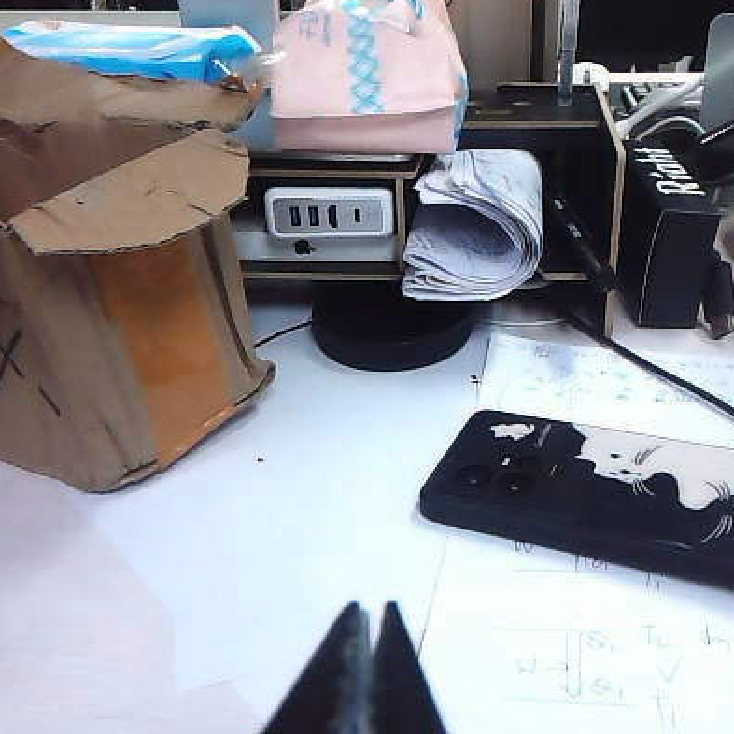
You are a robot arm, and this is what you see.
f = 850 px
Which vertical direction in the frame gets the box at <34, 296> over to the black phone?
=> Down.
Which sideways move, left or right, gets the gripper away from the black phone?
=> Left.
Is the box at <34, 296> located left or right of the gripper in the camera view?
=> Left.
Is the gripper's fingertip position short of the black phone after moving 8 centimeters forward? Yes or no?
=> Yes.
